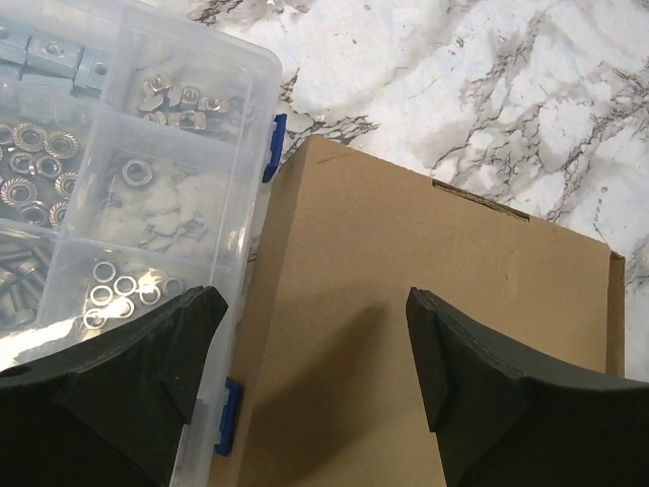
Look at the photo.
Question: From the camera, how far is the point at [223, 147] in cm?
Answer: approximately 20.9 cm

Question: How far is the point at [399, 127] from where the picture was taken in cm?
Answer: approximately 25.4 cm

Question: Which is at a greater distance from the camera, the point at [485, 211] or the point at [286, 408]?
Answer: the point at [485, 211]

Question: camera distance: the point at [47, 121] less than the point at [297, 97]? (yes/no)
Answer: yes

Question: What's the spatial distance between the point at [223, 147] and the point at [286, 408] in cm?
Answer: approximately 13.5 cm

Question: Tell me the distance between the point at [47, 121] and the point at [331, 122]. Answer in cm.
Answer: approximately 14.3 cm

